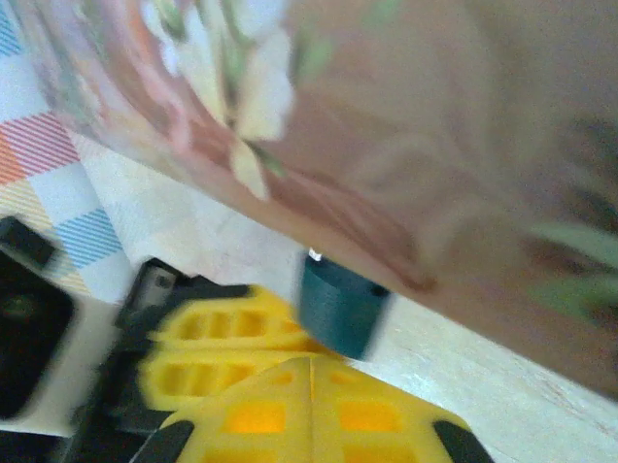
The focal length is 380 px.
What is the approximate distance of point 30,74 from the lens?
0.592 meters

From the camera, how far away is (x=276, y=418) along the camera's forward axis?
71 mm

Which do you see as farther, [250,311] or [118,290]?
[118,290]

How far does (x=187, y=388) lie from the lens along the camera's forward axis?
0.122 meters

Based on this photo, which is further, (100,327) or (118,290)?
(118,290)

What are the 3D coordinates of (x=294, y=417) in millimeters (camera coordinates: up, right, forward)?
(-31, -2, 63)

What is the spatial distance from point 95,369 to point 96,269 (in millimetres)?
622

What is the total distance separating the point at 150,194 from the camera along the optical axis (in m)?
0.394

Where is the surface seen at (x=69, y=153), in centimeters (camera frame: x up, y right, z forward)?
(13.2, -40.7, 63.9)

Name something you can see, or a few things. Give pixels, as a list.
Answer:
- floral box (406,124)
- padlock (339,307)

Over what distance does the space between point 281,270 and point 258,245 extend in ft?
0.078

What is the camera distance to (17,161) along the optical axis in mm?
594

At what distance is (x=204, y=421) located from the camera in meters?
0.062

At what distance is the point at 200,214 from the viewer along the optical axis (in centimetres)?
31.3

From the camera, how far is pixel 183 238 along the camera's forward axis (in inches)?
14.79

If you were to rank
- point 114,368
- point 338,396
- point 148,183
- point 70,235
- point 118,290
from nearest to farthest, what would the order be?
point 338,396, point 114,368, point 148,183, point 70,235, point 118,290

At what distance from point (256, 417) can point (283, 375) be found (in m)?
0.011

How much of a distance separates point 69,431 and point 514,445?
17.9cm
